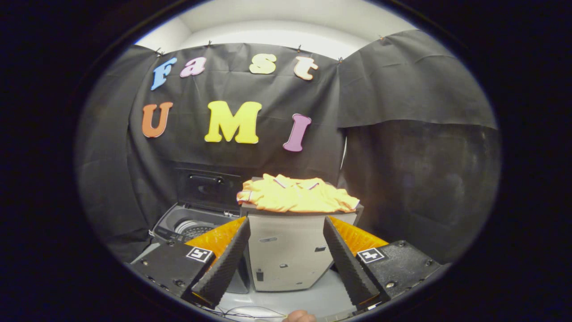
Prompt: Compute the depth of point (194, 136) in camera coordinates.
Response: around 79.4 cm

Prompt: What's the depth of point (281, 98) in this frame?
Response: around 88.0 cm

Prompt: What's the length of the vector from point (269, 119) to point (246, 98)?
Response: around 22.8 cm

